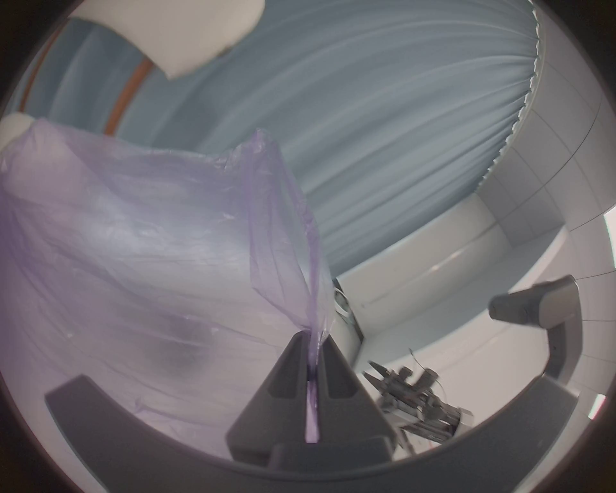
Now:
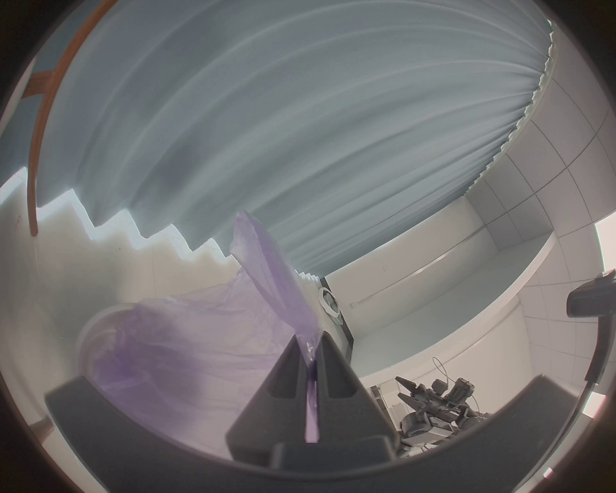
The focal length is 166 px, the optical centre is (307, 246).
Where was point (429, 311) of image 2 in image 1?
[441, 309]
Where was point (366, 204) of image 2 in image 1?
[364, 208]
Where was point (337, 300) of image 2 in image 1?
[349, 300]
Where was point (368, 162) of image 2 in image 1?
[356, 174]
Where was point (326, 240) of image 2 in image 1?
[332, 242]
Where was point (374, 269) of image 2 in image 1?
[387, 268]
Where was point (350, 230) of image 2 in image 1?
[355, 232]
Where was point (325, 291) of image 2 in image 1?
[337, 291]
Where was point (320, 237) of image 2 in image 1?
[325, 240]
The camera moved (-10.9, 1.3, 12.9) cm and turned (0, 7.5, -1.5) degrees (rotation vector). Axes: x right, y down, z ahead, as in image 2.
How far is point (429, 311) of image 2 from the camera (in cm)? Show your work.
Match in image 1: (441, 309)
Lens distortion: too large to triangulate
Depth ≈ 172.4 cm
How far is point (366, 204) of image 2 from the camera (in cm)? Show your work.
Match in image 1: (364, 208)
Lens distortion: small
With the camera's turn undone = (364, 208) rotated by (0, -7.5, 1.5) degrees = (342, 211)
Parallax in x = 342 − 366 = -24 px
Pixels from centre = 342 − 307 = 35 px
Depth = (focal length × move right − pixels from centre × move ahead) ÷ parallax = (166 × (-10.9) − 35 × 12.9) ÷ (-24) = (-1809.4 − 451.5) ÷ (-24) = -2260.9 ÷ (-24) = 94.2 cm
